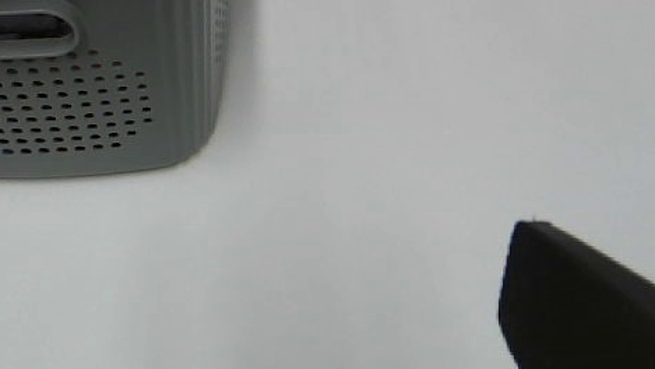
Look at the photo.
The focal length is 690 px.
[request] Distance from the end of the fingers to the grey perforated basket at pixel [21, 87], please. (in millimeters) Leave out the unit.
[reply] 253
